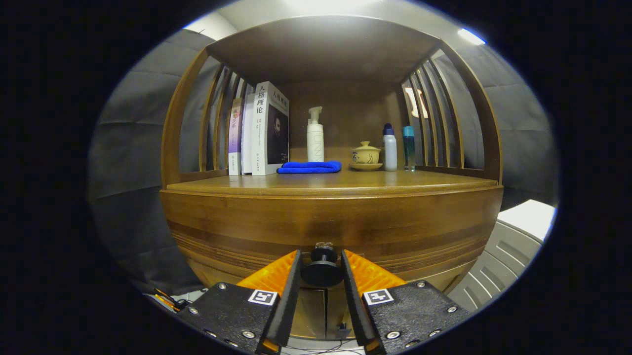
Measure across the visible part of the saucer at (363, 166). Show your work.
True span ~ 7.9 cm
Edges: (349, 166), (380, 166)
Span in pixels = 380 - 349 = 31 px
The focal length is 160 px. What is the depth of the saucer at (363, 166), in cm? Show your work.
Depth = focal length * true span / span in pixels = 160 * 7.9 / 31 = 40.8 cm
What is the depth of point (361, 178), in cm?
24.1
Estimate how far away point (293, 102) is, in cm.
47.8
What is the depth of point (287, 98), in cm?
47.7
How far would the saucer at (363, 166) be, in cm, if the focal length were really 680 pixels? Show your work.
Depth = focal length * true span / span in pixels = 680 * 7.9 / 31 = 173.3 cm
